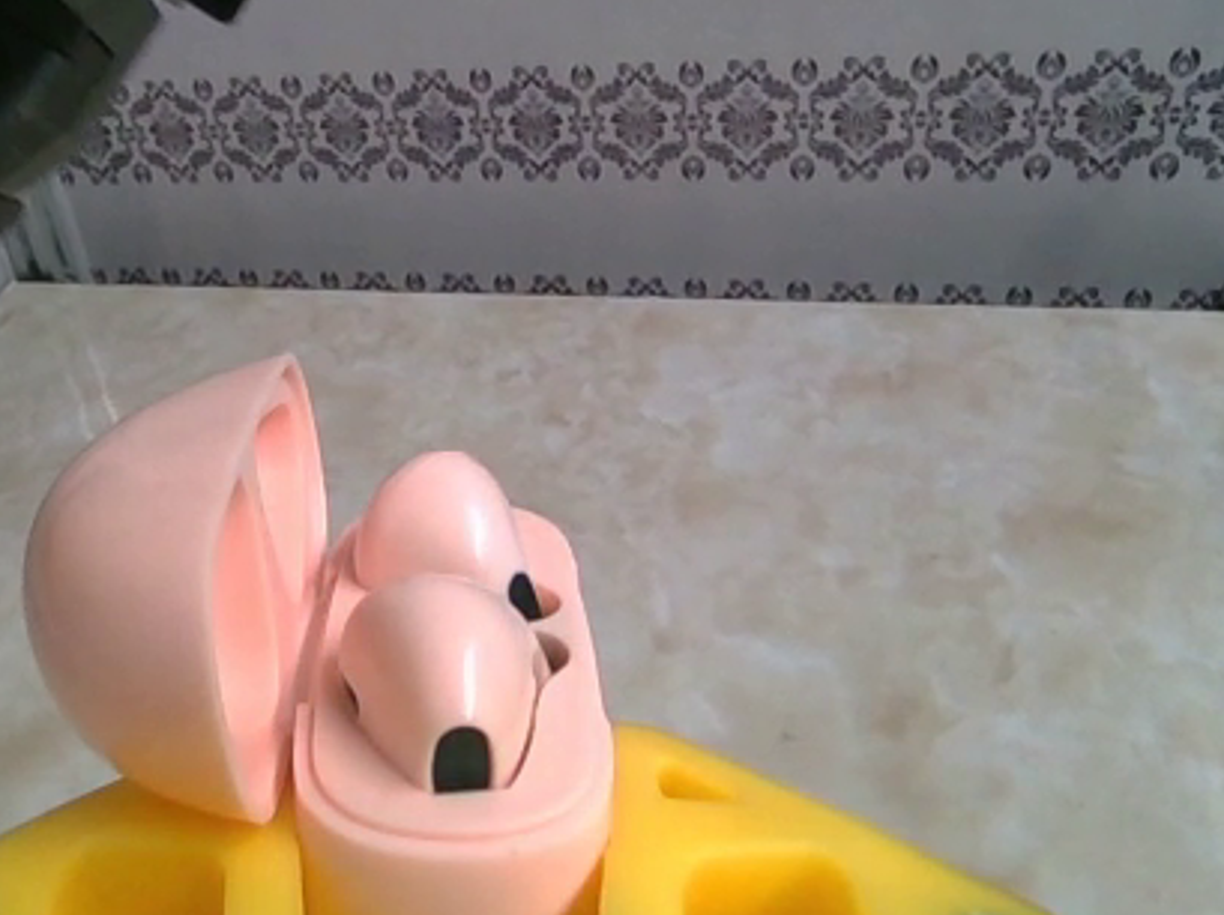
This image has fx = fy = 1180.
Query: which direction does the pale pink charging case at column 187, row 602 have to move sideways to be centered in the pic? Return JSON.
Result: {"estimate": "right"}
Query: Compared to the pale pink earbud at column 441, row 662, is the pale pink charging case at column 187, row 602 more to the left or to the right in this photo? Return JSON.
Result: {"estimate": "left"}
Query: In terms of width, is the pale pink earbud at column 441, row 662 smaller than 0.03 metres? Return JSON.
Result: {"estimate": true}
